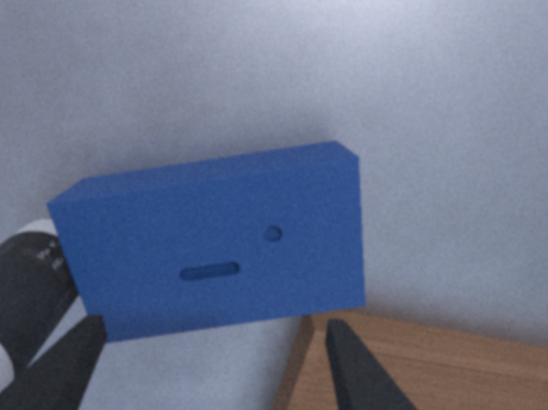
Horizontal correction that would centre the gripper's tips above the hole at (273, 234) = 0.03 metres
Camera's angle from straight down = 20 degrees
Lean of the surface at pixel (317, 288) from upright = 90 degrees
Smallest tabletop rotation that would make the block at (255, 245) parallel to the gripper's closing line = 10 degrees
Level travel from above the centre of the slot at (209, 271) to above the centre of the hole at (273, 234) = 0.03 metres
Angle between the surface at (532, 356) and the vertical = 0 degrees
